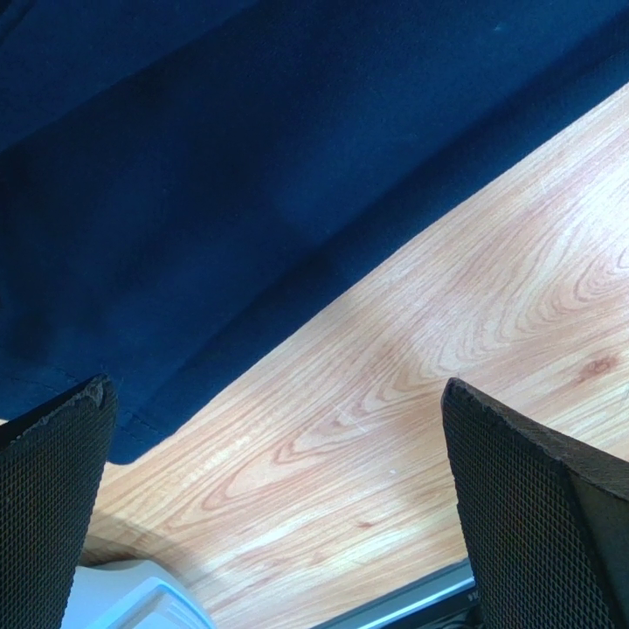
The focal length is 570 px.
Would you need to slide right to line up with the navy cloth at pixel 56,193?
Answer:
nope
